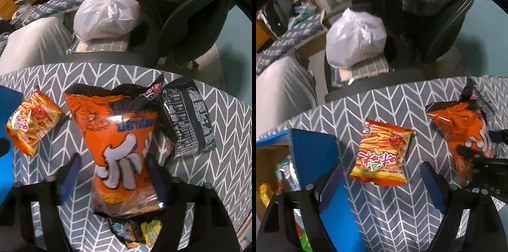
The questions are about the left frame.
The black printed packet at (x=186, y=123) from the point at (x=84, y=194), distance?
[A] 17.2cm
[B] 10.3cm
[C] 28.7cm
A
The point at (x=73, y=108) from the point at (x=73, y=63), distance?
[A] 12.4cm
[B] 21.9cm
A
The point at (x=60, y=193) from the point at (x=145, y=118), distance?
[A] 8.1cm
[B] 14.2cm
A
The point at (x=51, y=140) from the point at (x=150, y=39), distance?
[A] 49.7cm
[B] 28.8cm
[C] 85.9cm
A
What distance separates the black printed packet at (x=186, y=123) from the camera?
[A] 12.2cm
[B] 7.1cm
A
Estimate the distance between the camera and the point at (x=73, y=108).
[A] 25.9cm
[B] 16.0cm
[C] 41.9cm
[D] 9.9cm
D
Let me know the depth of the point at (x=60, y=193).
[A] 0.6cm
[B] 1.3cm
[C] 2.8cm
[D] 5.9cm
D
